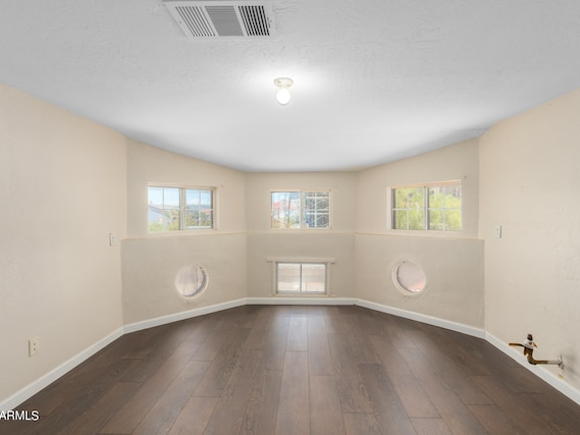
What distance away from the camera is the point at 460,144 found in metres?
3.48

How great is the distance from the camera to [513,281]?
2789 millimetres

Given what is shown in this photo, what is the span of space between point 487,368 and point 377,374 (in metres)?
0.98

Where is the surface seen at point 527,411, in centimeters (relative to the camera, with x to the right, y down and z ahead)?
(161, 132, 205)

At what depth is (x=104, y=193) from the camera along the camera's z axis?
10.2 feet

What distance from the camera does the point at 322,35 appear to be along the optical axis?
56.4 inches

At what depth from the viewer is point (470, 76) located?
1.85m

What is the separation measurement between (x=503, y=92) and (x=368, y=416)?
2400mm

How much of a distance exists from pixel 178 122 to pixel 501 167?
3.09 meters

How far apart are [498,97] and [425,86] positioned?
68 cm

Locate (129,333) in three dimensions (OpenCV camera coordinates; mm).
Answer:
(-1791, 1303, 3435)

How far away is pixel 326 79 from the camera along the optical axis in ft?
6.21

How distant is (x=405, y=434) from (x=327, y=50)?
88.4 inches

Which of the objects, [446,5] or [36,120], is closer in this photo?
[446,5]

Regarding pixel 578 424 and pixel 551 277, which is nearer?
pixel 578 424

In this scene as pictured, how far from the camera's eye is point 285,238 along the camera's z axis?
15.3 ft

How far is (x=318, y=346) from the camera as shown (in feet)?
10.2

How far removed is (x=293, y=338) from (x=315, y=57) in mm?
2749

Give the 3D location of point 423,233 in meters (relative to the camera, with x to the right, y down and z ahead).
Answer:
(1.73, 0.21, 3.92)

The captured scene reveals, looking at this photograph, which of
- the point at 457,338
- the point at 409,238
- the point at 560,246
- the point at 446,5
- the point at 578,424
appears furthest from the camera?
the point at 409,238

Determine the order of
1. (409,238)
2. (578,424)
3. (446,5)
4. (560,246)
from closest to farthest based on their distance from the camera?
(446,5) < (578,424) < (560,246) < (409,238)

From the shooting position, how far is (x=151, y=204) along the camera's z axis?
12.6ft

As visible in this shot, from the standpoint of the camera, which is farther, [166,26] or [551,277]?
[551,277]
